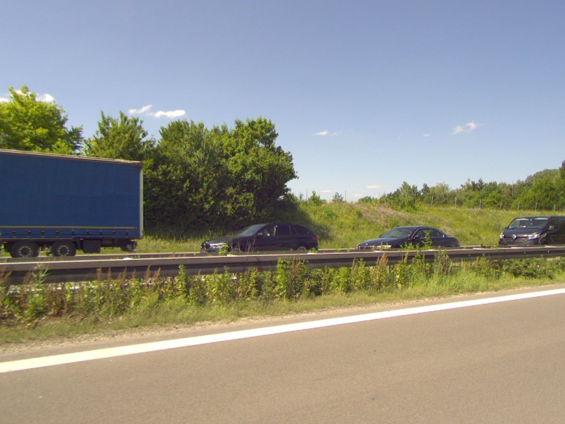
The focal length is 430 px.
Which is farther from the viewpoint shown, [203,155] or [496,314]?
[203,155]

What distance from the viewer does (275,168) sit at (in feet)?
113

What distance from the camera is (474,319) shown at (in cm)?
648

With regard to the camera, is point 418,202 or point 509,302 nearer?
point 509,302

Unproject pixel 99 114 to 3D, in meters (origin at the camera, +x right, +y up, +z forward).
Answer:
(-12.87, 6.54, 29.40)

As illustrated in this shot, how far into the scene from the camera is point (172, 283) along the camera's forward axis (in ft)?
24.1

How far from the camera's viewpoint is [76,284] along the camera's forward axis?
6053 millimetres

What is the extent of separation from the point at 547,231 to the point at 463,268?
13108 mm

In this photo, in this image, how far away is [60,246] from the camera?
15909 mm

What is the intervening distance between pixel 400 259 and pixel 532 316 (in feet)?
11.0

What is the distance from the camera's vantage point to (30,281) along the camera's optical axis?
5.49m

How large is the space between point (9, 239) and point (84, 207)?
2.86 meters

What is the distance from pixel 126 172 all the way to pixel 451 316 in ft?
47.1

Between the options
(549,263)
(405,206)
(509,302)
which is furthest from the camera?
(405,206)

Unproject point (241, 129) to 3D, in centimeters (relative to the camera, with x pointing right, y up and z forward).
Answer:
(-423, 798, 4304)

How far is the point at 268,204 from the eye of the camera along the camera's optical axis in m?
35.1

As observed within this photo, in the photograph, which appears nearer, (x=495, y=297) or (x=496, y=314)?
(x=496, y=314)

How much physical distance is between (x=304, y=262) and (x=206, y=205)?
2384cm

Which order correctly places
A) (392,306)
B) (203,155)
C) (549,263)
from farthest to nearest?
(203,155) → (549,263) → (392,306)

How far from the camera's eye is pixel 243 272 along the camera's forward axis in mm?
7821

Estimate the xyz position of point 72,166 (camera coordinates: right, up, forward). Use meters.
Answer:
(-8.17, 1.72, 16.26)

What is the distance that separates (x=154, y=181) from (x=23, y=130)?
63.1 feet

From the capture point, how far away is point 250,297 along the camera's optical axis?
7.18 m
